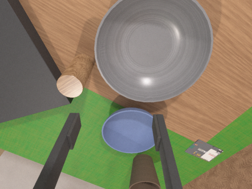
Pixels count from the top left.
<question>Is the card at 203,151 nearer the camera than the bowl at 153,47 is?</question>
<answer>No.</answer>
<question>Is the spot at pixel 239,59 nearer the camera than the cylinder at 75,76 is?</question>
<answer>No.</answer>
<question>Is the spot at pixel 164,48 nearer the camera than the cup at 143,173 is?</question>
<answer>Yes.</answer>
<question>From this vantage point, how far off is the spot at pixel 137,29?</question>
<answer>Maybe 28.9 cm.</answer>
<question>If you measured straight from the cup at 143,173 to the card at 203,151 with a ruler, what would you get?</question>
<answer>roughly 17.2 cm</answer>
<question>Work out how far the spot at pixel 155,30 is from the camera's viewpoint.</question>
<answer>About 28.9 cm.</answer>
